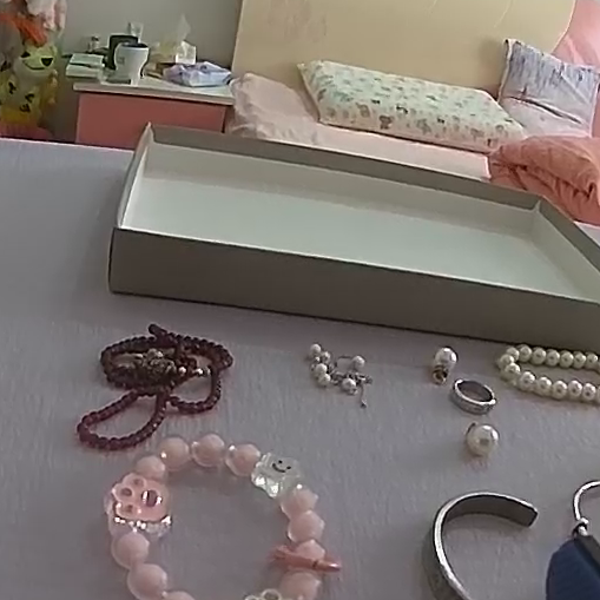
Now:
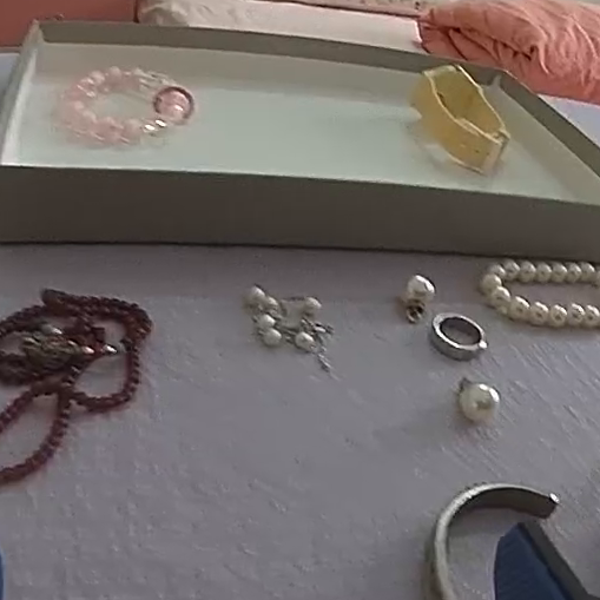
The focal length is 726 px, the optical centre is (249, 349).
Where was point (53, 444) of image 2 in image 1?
[151, 429]
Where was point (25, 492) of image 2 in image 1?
[126, 458]
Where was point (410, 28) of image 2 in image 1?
[480, 163]
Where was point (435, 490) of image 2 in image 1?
[437, 496]
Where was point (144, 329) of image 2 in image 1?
[225, 363]
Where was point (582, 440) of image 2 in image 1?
[564, 478]
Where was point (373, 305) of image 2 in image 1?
[408, 368]
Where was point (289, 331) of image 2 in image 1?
[338, 378]
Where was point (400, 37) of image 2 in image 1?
[469, 169]
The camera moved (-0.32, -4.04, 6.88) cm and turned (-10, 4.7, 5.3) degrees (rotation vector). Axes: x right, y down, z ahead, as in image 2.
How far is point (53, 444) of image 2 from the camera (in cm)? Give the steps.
Match in image 1: (151, 429)
Lens distortion: too large to triangulate
Depth by eye ≈ 20.4 cm
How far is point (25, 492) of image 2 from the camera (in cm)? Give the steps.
Match in image 1: (126, 458)
Lens distortion: too large to triangulate
Depth by eye ≈ 19.2 cm
